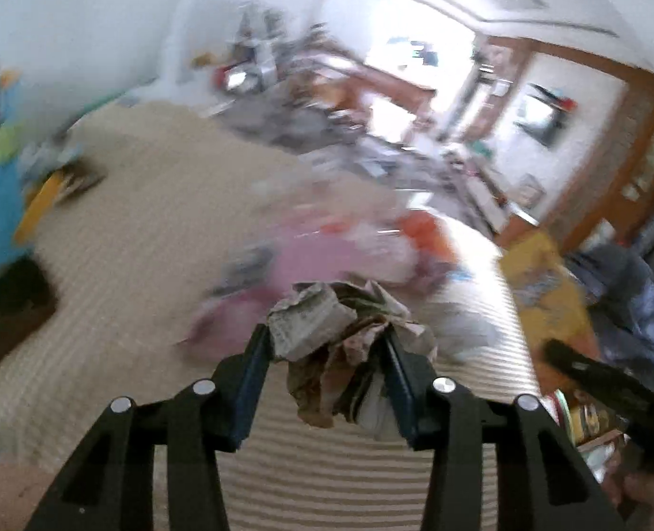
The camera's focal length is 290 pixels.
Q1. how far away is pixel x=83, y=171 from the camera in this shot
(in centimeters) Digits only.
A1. 26.4

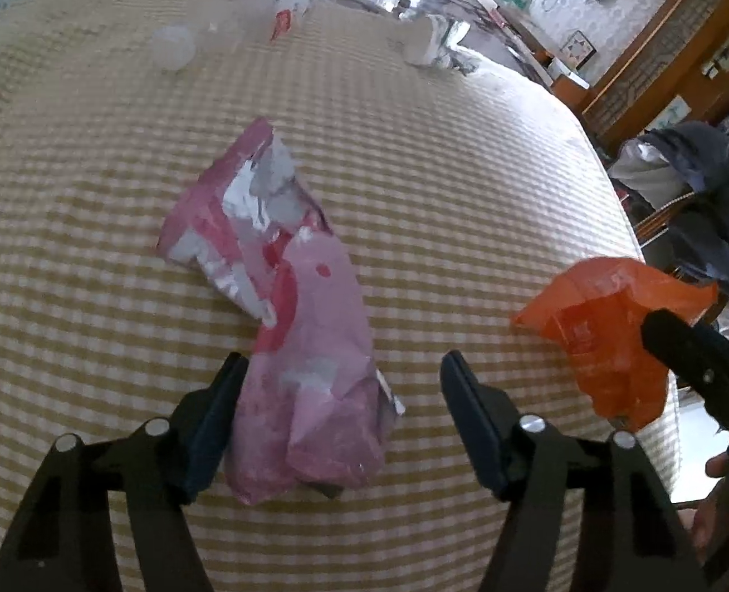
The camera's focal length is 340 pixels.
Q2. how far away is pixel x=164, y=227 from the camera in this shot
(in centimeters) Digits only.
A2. 13.3

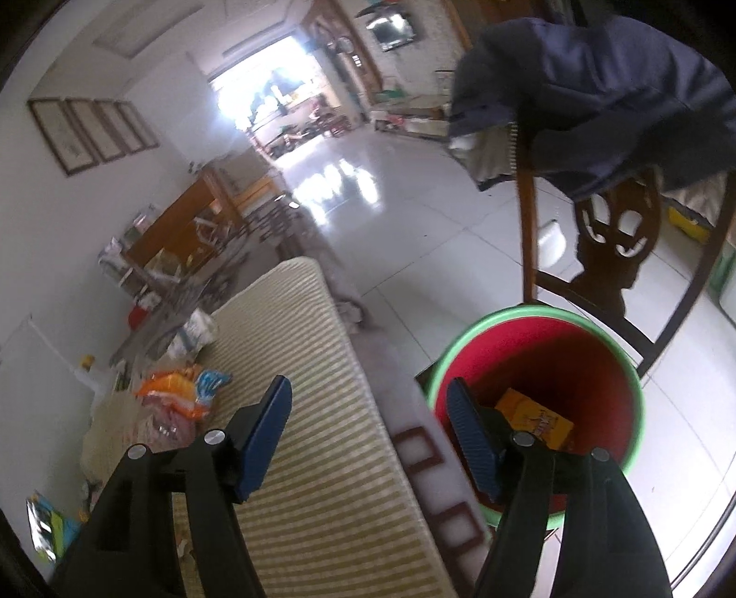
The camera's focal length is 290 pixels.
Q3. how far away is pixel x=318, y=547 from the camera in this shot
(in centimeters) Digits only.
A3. 16.1

